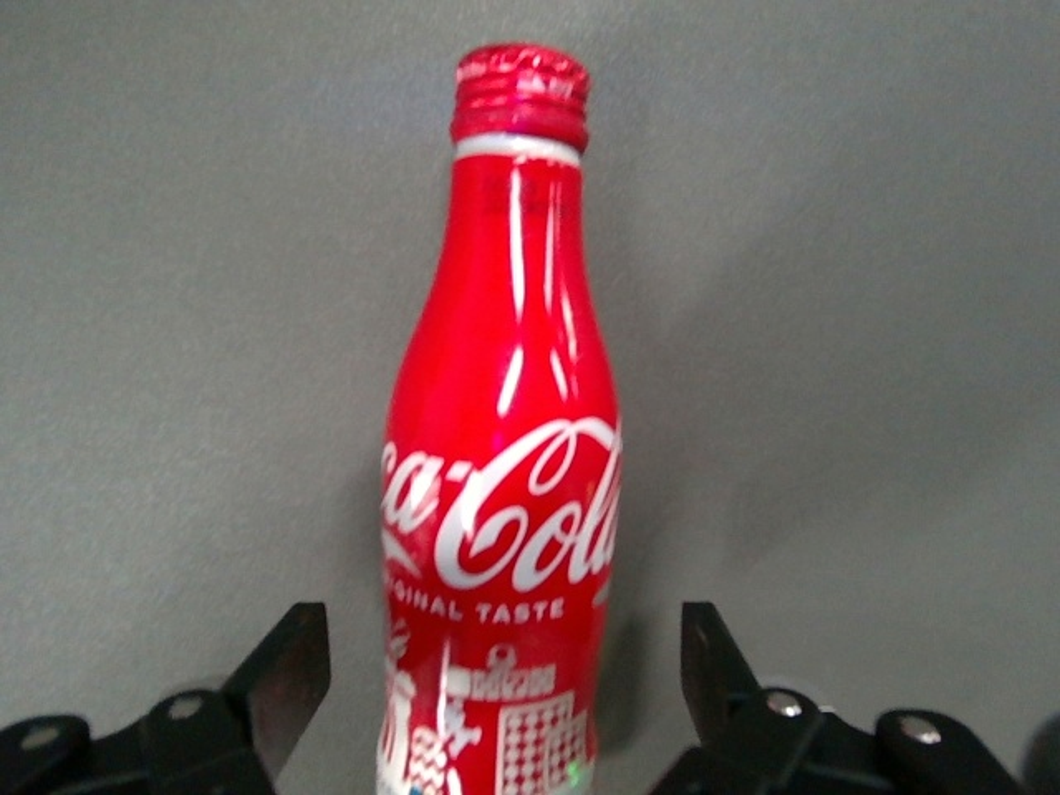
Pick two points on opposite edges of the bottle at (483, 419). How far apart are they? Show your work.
Physical size ≈ 4.6 cm
Opposite edges: (389, 417), (621, 422)
Apparent size = √((621 - 389)² + (422 - 417)²) = 232 px
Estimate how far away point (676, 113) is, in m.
0.158
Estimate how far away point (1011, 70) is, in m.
0.165
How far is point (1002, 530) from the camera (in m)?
0.184
